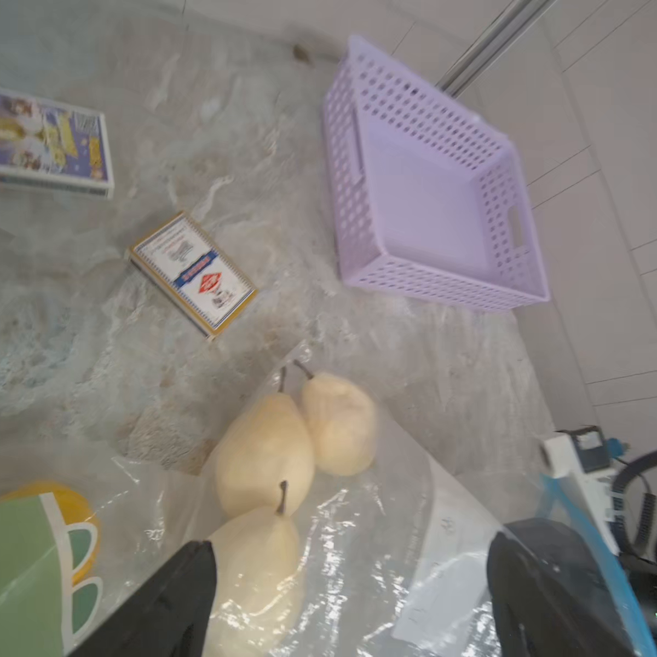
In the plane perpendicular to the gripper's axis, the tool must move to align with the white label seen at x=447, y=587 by 6.1 cm to the right and 15.4 cm down.
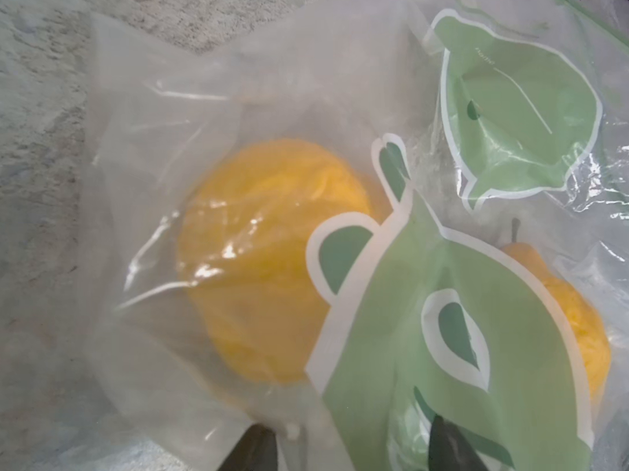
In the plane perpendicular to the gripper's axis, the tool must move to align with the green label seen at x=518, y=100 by 7.7 cm to the right and 5.1 cm up.
